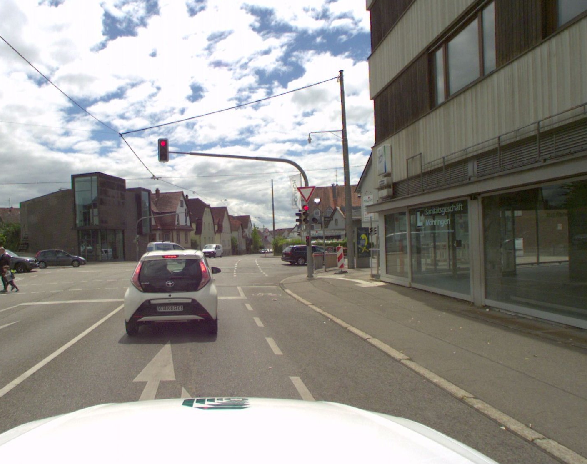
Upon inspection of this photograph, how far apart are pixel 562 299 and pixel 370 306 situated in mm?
3476

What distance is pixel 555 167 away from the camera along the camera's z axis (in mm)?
6989

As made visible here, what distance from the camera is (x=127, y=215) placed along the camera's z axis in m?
47.6

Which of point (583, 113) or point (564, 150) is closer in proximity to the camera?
point (583, 113)

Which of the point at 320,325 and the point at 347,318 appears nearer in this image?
the point at 320,325

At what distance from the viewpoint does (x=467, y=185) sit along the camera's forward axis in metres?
9.08

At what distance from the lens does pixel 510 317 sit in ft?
26.7

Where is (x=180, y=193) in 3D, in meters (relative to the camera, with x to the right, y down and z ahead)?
(-19.29, -6.41, 65.26)

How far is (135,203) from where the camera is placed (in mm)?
49827

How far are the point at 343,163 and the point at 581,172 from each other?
20.1m

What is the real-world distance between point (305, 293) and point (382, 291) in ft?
6.99

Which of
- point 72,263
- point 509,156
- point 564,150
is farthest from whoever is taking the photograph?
point 72,263

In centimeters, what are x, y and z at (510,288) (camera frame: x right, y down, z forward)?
(495, 134, 1088)

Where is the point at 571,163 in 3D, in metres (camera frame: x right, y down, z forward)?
(3.77, -0.93, 6.71)

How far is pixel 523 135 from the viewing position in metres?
7.91

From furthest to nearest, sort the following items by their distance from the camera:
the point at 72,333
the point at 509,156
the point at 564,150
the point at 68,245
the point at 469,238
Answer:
1. the point at 68,245
2. the point at 469,238
3. the point at 509,156
4. the point at 564,150
5. the point at 72,333

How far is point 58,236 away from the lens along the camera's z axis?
41821 mm

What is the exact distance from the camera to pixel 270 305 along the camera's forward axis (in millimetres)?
10317

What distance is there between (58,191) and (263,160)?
3672 centimetres

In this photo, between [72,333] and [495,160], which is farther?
[495,160]

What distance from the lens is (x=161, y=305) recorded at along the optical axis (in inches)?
254

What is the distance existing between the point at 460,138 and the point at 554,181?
2.54 m

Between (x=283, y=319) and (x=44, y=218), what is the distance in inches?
1818
